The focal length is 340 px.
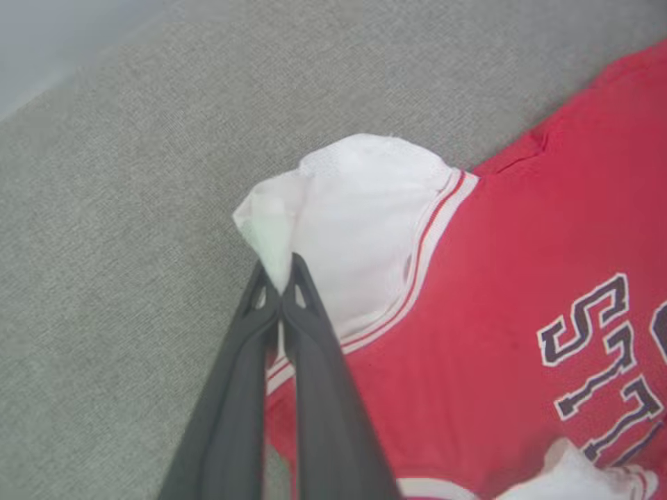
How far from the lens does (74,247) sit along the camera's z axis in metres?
0.18

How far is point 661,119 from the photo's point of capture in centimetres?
23.7

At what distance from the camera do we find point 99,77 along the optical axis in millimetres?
200

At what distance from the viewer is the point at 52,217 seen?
0.587 feet

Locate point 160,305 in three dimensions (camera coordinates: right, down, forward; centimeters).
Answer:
(-9.6, 3.1, 17.9)

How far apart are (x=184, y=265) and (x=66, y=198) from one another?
0.276 ft

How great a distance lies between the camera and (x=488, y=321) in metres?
0.20

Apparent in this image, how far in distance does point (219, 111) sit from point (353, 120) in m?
0.09

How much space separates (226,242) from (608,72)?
28.4 cm

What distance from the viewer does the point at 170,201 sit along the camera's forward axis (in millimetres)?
189

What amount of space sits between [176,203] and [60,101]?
10.9 centimetres

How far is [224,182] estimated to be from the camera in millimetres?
195

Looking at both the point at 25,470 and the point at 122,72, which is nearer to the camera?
the point at 25,470

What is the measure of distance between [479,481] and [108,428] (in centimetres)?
19.8

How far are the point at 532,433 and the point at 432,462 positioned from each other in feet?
0.19

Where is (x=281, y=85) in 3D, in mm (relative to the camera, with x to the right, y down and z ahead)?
(-34, -106, 212)

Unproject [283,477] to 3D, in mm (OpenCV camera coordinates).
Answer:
(-26, 118, 175)

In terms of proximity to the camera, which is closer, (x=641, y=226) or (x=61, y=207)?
(x=61, y=207)

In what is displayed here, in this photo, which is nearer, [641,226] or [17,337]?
[17,337]

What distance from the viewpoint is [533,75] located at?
9.48 inches

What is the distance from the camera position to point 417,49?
0.23 meters
